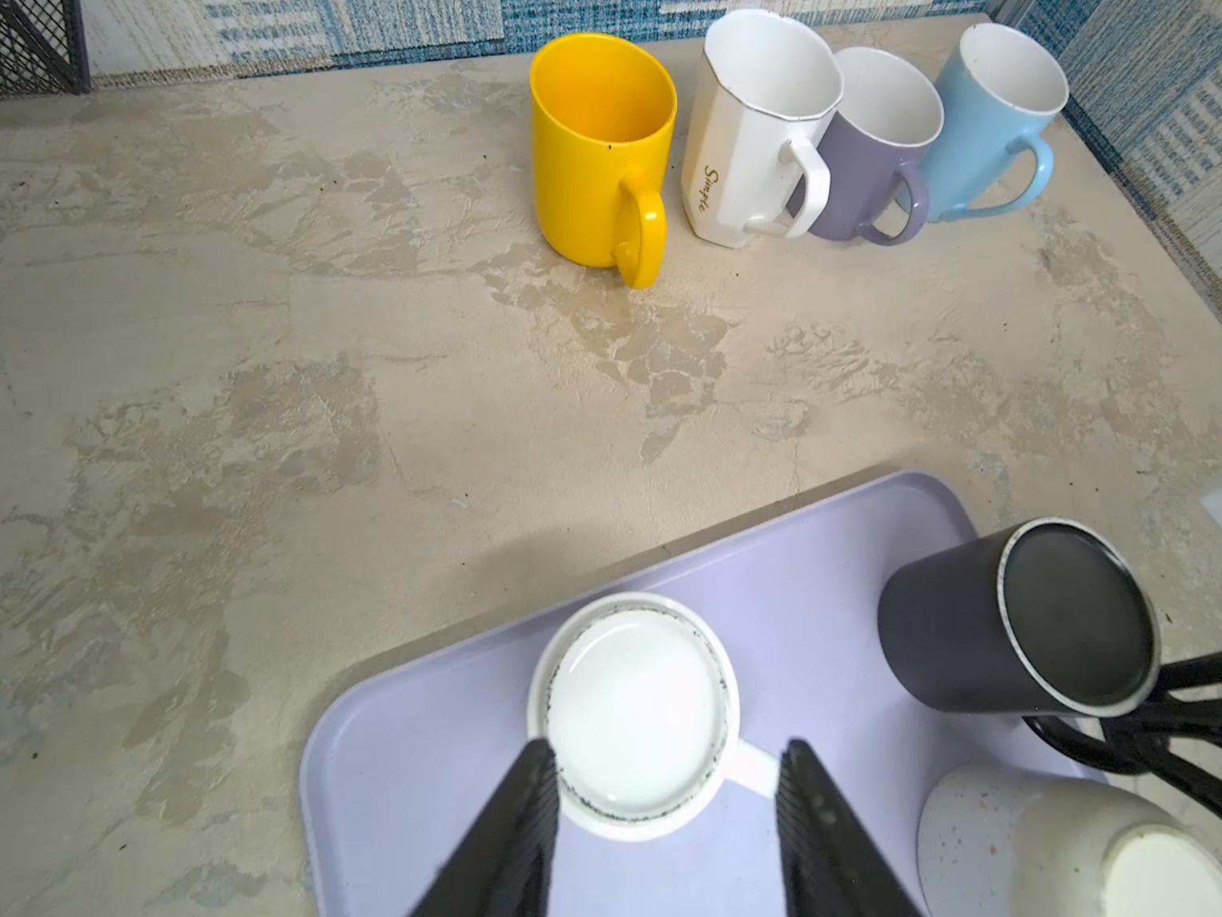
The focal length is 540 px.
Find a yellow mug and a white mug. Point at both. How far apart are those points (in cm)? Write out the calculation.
Yellow mug: pixel (604, 94), depth ≈ 32.9 cm
White mug: pixel (770, 78), depth ≈ 34.3 cm
Offset in the image plane ≈ 10.6 cm
Depth offset = 34.3 - 32.9 = 1.4 cm
Straight-line distance = √(offset in the image plane² + depth offset²) = √(10.6² + 1.4²) = 10.7 cm
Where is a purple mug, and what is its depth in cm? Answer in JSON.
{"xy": [888, 108], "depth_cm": 39.3}
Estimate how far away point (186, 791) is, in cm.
23.5
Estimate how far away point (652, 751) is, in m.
0.199
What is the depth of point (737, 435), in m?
0.346
